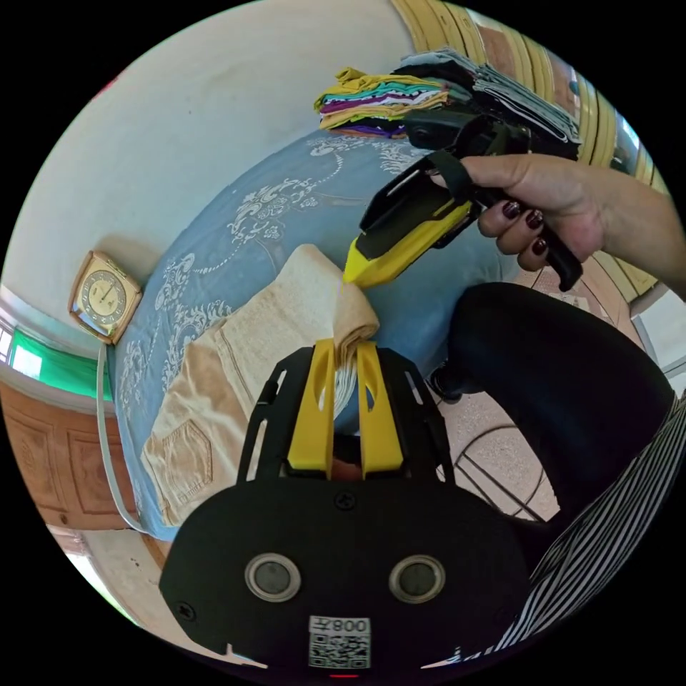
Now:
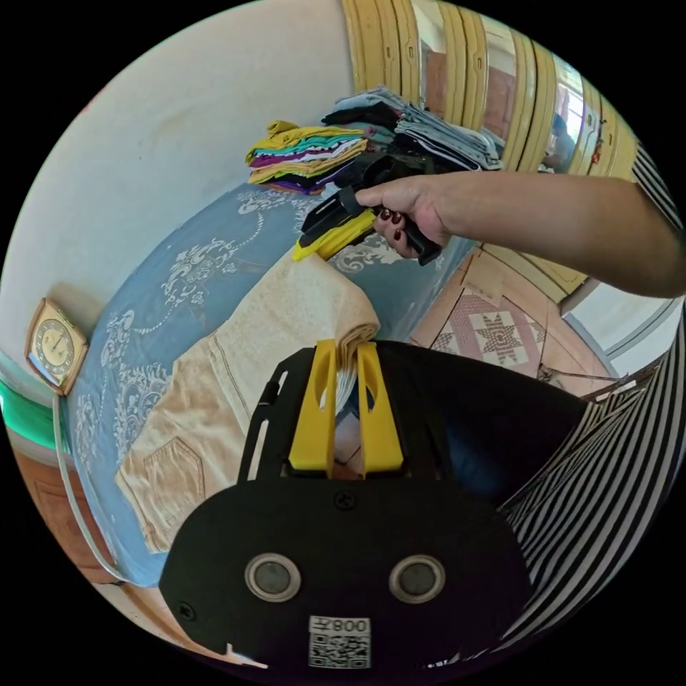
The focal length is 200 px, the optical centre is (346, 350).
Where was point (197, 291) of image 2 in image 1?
[270, 226]
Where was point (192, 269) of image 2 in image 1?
[263, 206]
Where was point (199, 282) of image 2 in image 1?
[273, 218]
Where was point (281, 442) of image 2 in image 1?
on the gripper
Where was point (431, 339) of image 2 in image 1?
hidden
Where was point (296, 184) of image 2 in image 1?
[376, 127]
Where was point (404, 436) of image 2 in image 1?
on the gripper
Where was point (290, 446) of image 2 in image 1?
on the gripper
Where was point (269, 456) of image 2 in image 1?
on the gripper
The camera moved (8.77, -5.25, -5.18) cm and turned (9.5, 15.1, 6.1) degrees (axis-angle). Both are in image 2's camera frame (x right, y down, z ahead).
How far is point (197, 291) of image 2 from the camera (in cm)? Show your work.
Same point in image 1: (270, 226)
Lens distortion: too large to triangulate
Depth ≈ 47.0 cm
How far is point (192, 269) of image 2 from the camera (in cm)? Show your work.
Same point in image 1: (263, 206)
Lens distortion: too large to triangulate
Depth ≈ 51.7 cm
